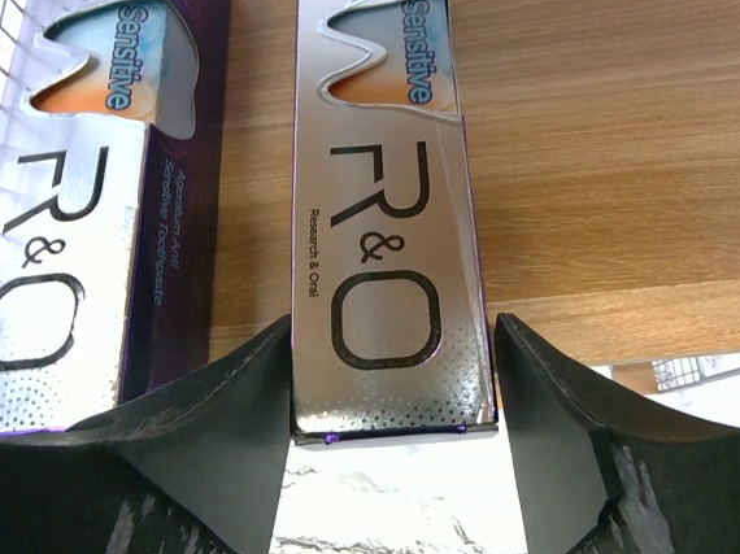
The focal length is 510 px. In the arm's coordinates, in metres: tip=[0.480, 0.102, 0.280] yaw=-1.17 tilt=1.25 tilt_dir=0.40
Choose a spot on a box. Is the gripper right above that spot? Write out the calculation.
Box: at (391, 347)
Where the gripper would land: (398, 325)
Error right in the image ≈ -0.001 m
Error up in the image ≈ -0.013 m
Image right, in the arm's axes = (cos(yaw), sin(yaw)) = (cos(-1.17), sin(-1.17)) = (0.390, -0.921)
Image up, in the arm's axes = (-sin(yaw), cos(yaw)) = (0.921, 0.390)
Move = error right · image right + error up · image up = -0.001 · (0.390, -0.921) + (-0.013) · (0.921, 0.390) = (-0.012, -0.004) m
Goal = tip + move = (0.480, 0.102) + (-0.012, -0.004) = (0.468, 0.098) m
Distance to move = √((-0.012)² + (-0.004)²) = 0.013 m
Lined up (within 0.02 m)? 0.013 < 0.02, so yes
